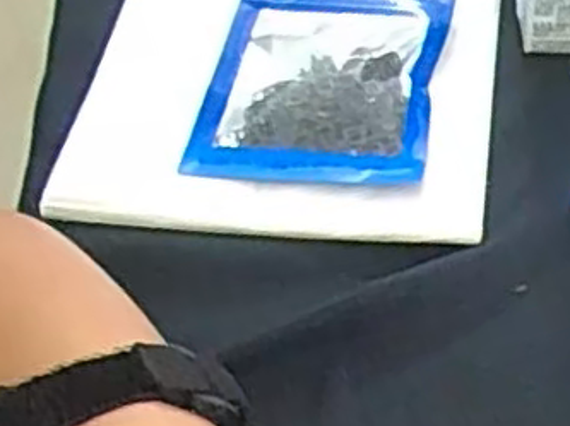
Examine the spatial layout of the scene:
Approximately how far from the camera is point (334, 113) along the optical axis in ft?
1.435

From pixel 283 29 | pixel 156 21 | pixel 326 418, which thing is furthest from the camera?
pixel 156 21

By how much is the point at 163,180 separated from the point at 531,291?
11.04 inches

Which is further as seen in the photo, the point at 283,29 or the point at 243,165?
the point at 283,29

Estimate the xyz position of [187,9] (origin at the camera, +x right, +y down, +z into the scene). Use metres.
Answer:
(-0.051, -0.107, 0.570)

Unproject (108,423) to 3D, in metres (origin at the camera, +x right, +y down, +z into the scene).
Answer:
(-0.040, 0.049, 0.254)

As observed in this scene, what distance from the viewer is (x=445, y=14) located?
0.479 metres

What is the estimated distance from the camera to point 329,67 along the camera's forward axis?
46.0cm

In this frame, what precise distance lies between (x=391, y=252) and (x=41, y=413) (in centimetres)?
16.5

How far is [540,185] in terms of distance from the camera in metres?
0.413

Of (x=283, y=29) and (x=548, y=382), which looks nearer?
(x=548, y=382)

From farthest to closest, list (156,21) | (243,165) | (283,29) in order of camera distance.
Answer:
(156,21), (283,29), (243,165)

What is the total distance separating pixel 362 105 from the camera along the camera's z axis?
1.432 feet

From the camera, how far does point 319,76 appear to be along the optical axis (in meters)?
0.454

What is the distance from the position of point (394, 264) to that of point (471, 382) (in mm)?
55

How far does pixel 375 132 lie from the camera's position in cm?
42.8

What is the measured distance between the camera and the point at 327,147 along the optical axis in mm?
434

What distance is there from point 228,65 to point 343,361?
16.4cm

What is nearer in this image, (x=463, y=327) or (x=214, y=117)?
(x=463, y=327)

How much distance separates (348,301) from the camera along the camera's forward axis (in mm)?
378

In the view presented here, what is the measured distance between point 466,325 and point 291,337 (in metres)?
0.061

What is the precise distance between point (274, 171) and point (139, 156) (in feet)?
0.627

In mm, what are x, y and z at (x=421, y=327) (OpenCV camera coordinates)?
(48, 40, 371)
